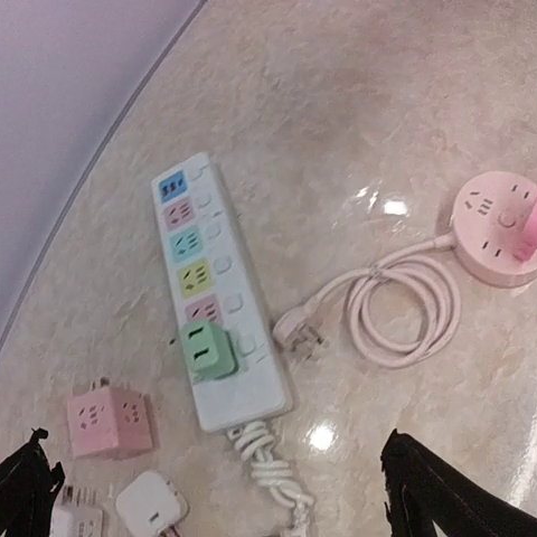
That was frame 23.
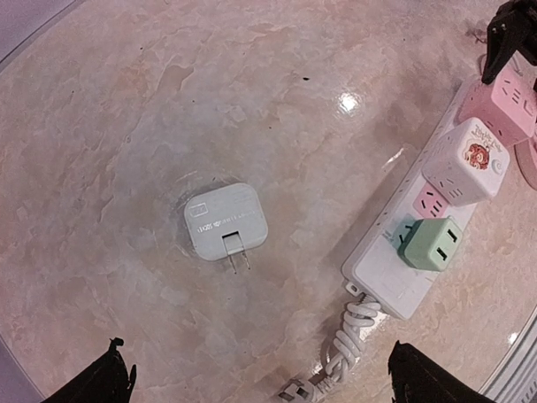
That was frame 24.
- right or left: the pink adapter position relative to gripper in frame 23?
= left
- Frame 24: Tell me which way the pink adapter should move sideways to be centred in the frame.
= left
